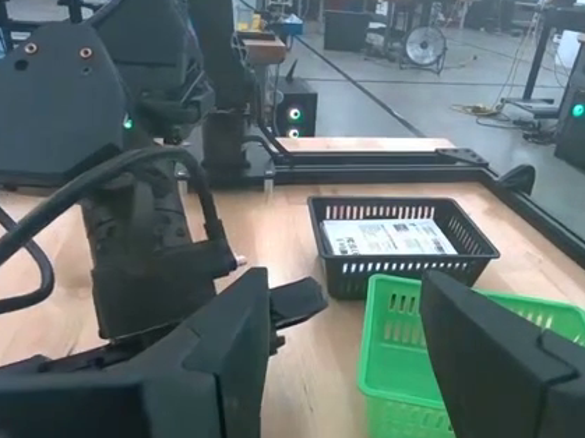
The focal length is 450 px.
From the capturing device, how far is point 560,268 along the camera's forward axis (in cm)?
45.7

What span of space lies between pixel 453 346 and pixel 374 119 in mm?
3705

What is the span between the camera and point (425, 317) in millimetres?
102

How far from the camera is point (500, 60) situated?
4724 millimetres

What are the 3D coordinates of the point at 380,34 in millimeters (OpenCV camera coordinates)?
(1004, -2103, 5093)

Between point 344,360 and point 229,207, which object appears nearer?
point 344,360

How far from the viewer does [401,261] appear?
36.7cm

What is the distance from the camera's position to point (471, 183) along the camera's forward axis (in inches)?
25.30

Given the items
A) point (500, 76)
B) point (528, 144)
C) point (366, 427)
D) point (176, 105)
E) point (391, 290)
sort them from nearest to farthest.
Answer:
point (176, 105), point (366, 427), point (391, 290), point (528, 144), point (500, 76)

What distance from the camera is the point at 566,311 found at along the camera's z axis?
0.310m

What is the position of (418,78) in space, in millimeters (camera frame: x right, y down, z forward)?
(1345, -1498, 4763)

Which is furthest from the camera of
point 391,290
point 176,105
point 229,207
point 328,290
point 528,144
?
point 528,144

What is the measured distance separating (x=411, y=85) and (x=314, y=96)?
268.4 cm

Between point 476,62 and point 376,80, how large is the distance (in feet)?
3.978

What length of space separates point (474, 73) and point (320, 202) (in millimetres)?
4907

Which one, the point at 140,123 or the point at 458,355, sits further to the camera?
the point at 140,123

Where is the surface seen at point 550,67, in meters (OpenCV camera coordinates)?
(2.483, -1.456, 4.194)

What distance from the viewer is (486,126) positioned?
3881mm

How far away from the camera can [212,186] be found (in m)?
0.577

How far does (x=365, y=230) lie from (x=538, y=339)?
14.31 inches

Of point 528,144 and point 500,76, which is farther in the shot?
point 500,76

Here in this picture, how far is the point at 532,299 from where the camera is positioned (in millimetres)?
317
